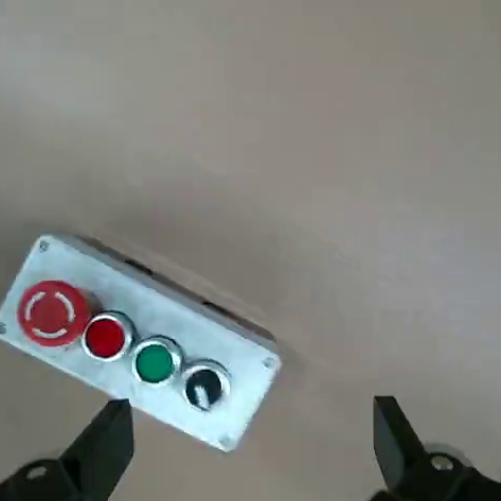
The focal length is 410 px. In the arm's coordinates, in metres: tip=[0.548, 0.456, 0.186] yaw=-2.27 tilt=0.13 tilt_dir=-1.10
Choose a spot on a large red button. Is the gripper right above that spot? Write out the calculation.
Large red button: at (55, 311)
Where the gripper would land: (257, 341)
Gap right in the image ≈ -0.116 m
Gap up in the image ≈ 0.024 m
Image right, in the arm's axes = (cos(yaw), sin(yaw)) = (cos(-2.27), sin(-2.27)) = (-0.644, -0.765)
Image up, in the arm's axes = (-sin(yaw), cos(yaw)) = (0.765, -0.644)
Move = gap right × image right + gap up × image up = -0.116 × (-0.644, -0.765) + 0.024 × (0.765, -0.644) = (0.093, 0.073) m
Goal = tip + move = (0.548, 0.456) + (0.093, 0.073) = (0.641, 0.529) m
Length of the move = √(0.093² + 0.073²) = 0.118 m
Lined up (within 0.02 m)? 0.118 ≥ 0.02, so no
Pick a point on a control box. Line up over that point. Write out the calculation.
Control box: at (85, 309)
Where the gripper would land: (257, 341)
Gap right in the image ≈ -0.102 m
Gap up in the image ≈ 0.024 m
Image right, in the arm's axes = (cos(yaw), sin(yaw)) = (cos(-2.27), sin(-2.27)) = (-0.644, -0.765)
Image up, in the arm's axes = (-sin(yaw), cos(yaw)) = (0.765, -0.644)
Move = gap right × image right + gap up × image up = -0.102 × (-0.644, -0.765) + 0.024 × (0.765, -0.644) = (0.084, 0.063) m
Goal = tip + move = (0.548, 0.456) + (0.084, 0.063) = (0.632, 0.519) m
Length of the move = √(0.084² + 0.063²) = 0.105 m
Already lined up (within 0.02 m)? 0.105 ≥ 0.02, so no
